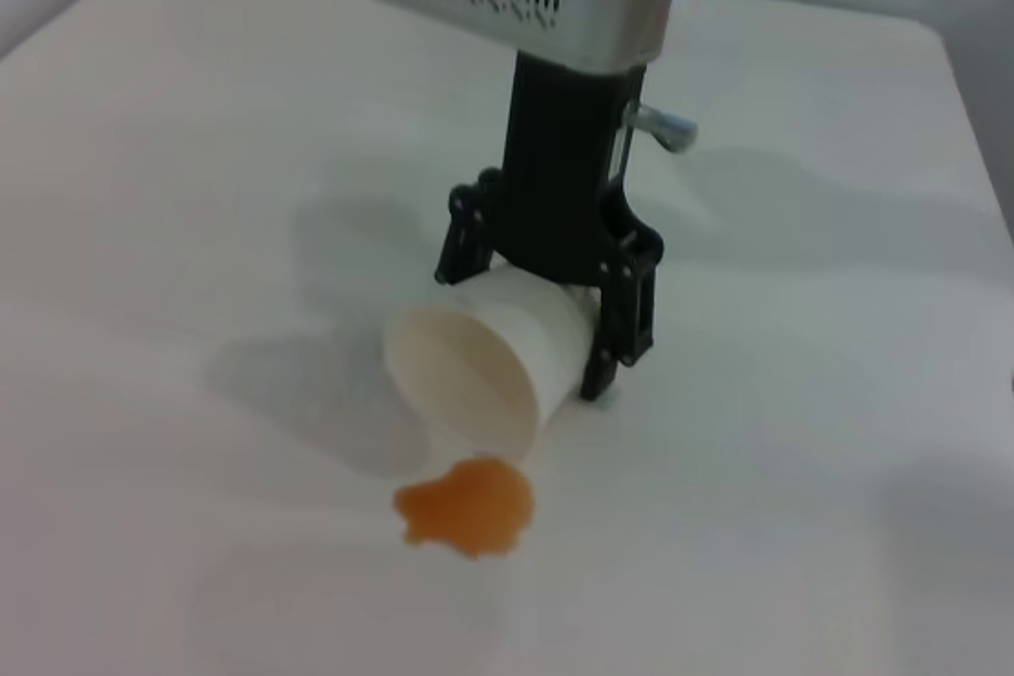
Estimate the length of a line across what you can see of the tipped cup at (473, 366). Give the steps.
Actual size ≈ 7.4 cm
Endpoints: (430, 425), (539, 278)
Apparent size = √((539 − 430)² + (425 − 278)²) = 183 px
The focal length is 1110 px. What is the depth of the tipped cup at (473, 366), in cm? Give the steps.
Depth = focal length × actual size / apparent size = 1110 × 7.4 / 183 = 44.9 cm
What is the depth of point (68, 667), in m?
0.353
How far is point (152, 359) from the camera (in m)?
0.470
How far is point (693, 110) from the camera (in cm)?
71.7
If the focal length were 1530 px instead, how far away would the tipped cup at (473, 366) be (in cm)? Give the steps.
Depth = focal length × actual size / apparent size = 1530 × 7.4 / 183 = 61.9 cm
